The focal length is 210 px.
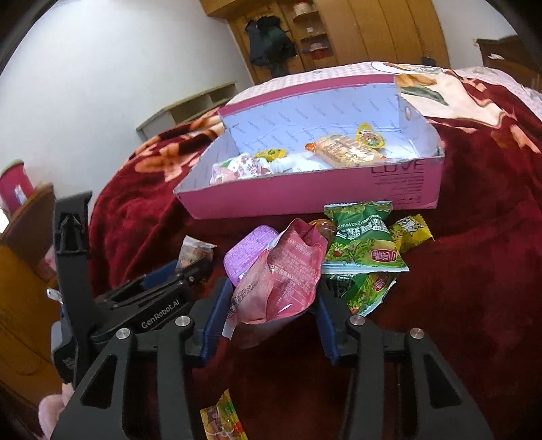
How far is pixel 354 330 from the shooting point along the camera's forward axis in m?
0.069

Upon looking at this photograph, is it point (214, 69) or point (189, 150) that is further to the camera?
point (214, 69)

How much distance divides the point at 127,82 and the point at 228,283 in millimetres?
1944

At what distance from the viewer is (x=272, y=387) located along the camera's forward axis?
0.321 feet

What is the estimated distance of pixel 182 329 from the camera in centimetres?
6.9

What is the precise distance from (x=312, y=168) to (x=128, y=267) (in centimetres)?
26.6

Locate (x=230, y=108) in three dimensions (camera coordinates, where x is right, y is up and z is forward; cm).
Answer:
(-6.5, 18.8, 28.7)

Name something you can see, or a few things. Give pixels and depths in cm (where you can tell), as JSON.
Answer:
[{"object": "open pink box", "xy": [305, 203], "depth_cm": 18.1}, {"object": "pink drink pouch", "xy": [280, 270], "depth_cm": 9.5}, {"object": "colourful packet", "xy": [220, 420]}]

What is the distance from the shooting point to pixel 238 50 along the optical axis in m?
2.454

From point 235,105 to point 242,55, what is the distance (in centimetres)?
351.3

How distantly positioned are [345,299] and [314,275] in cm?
3.7

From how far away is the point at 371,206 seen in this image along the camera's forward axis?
14.1 cm

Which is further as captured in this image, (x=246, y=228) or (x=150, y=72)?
(x=150, y=72)

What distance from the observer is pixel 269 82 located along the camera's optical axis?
3.119ft

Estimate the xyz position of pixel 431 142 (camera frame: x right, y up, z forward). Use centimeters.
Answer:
(15.1, 8.1, 14.2)

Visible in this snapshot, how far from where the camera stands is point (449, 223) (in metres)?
0.127

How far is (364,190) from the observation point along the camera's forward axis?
152 mm

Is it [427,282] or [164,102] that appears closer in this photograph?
[427,282]
